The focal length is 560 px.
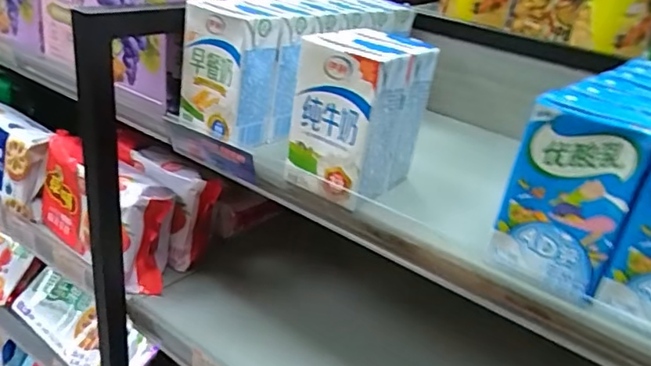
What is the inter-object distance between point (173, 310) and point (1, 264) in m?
0.359

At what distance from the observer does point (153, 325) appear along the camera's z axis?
0.509 metres

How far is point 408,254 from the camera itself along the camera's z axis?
14.76 inches

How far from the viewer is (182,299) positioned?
0.543m

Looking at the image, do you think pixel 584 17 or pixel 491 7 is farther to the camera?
pixel 491 7

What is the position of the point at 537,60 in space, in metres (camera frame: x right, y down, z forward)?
(0.210, -0.121, 0.553)

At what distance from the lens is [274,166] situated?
425mm

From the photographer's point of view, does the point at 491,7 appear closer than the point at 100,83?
No

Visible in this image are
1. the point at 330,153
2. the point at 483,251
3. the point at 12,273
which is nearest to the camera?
the point at 483,251

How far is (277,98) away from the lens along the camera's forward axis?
0.467 metres

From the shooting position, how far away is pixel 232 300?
559 millimetres

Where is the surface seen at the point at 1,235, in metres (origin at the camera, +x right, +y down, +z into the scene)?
(-0.442, 0.072, 0.760)

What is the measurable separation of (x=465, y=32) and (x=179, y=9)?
303mm

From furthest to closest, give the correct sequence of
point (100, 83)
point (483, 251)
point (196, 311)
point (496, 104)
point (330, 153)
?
1. point (496, 104)
2. point (196, 311)
3. point (100, 83)
4. point (330, 153)
5. point (483, 251)

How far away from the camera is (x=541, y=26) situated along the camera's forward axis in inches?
26.68

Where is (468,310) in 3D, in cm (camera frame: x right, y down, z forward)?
(14.7, 13.1, 57.3)

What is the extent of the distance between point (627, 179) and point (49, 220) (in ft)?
1.834

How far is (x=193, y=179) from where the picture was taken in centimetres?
55.4

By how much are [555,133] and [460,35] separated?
12.50 inches

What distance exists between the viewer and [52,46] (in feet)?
1.865

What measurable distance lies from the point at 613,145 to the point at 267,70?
26.0 cm

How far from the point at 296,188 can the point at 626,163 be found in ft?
0.726

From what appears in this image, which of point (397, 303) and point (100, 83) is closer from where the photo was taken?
point (100, 83)
